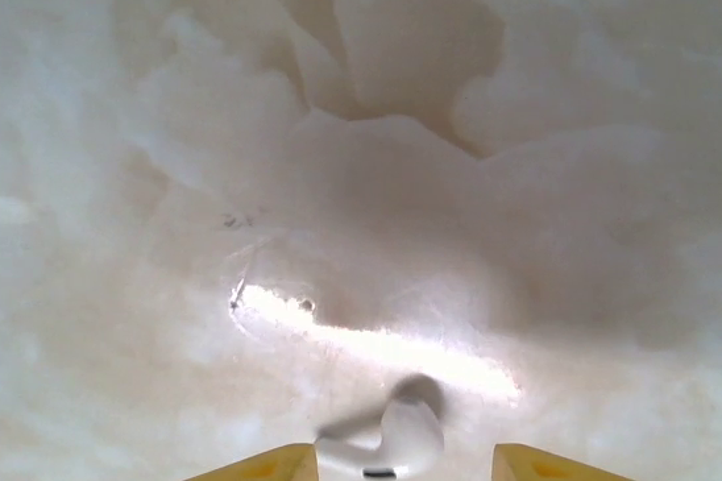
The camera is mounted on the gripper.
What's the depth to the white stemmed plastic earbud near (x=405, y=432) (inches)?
4.7 inches
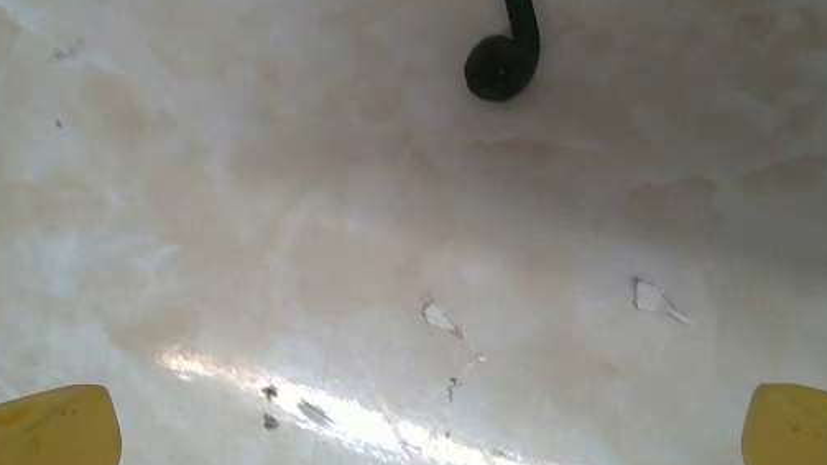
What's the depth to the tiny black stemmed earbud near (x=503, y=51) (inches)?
5.9 inches
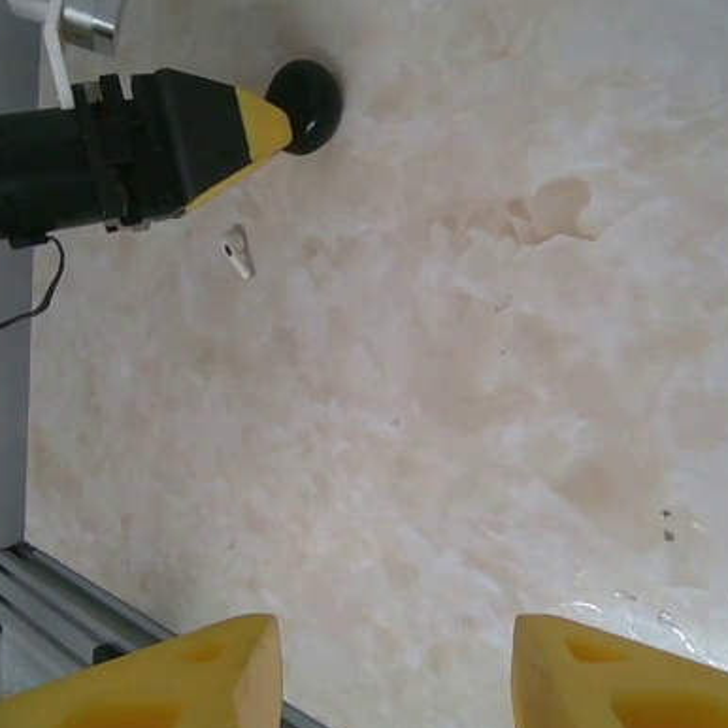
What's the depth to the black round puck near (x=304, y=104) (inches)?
15.2 inches
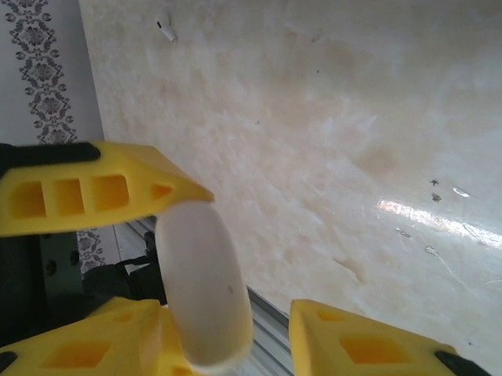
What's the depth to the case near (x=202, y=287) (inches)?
3.5 inches
